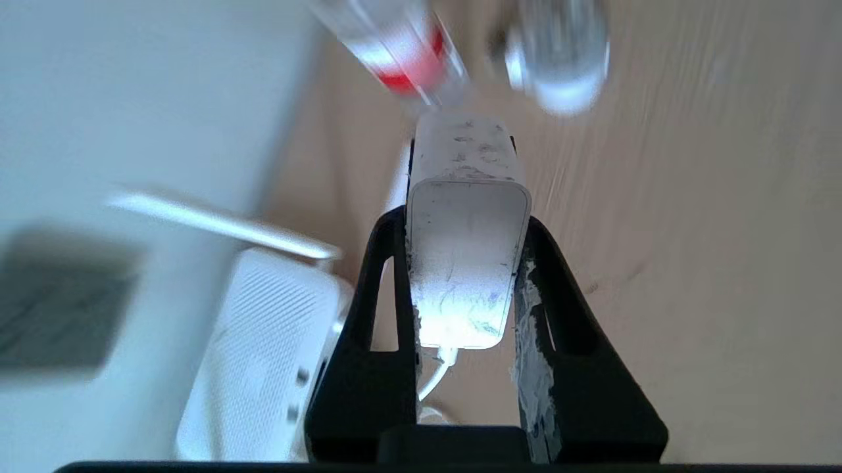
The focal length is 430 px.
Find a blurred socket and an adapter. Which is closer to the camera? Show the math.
Blurred socket: pixel (58, 309), depth ≈ 32.5 cm
Adapter: pixel (466, 263), depth ≈ 11.5 cm
Comparison: 11.5 < 32.5
Answer: adapter
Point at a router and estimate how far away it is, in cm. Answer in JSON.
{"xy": [263, 354], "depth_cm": 37.5}
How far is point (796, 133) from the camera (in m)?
0.28
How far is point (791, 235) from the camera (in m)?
0.27
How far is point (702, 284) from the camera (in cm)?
28.1
